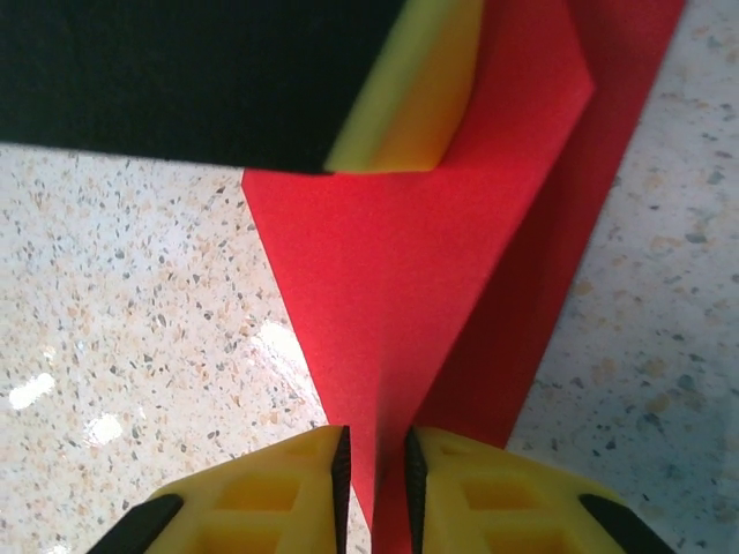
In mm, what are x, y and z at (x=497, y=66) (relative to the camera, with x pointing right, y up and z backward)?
(27, 46, -97)

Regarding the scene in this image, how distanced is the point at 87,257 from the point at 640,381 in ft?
0.576

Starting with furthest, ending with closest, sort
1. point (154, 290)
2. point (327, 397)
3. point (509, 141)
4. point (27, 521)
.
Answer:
point (27, 521) → point (154, 290) → point (327, 397) → point (509, 141)

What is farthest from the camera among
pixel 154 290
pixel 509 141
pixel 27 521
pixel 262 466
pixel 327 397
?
pixel 27 521

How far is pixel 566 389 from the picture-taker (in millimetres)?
95

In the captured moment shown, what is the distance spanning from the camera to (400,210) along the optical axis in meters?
0.110

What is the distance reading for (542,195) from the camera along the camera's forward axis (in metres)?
0.095

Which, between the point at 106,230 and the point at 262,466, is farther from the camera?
the point at 106,230

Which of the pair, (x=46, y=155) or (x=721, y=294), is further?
(x=46, y=155)

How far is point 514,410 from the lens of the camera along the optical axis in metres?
0.099

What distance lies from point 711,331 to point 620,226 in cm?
2.6

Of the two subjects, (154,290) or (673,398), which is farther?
(154,290)

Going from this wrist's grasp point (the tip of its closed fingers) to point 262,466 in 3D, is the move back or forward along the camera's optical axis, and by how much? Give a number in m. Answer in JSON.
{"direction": "back", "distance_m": 0.022}

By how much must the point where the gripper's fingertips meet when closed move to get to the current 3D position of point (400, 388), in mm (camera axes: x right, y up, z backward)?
(6, 9, -17)

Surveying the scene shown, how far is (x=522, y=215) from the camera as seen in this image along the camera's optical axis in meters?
0.096

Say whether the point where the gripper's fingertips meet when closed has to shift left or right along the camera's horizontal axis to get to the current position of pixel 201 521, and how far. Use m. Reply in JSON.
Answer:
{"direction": "left", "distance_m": 0.023}

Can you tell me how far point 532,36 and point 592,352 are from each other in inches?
2.64

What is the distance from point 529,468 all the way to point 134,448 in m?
0.134

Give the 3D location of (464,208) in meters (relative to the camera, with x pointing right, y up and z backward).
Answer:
(0.021, 0.016, -0.102)

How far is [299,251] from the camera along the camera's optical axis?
124 millimetres

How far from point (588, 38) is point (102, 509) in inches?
7.84

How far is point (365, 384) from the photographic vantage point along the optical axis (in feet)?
0.374

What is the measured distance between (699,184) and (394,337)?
0.070 metres

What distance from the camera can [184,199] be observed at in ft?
0.470

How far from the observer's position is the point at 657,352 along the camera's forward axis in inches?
3.47

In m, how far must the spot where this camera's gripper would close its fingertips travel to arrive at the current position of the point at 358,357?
0.027

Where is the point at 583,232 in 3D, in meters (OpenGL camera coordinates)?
(0.044, 0.010, -0.093)
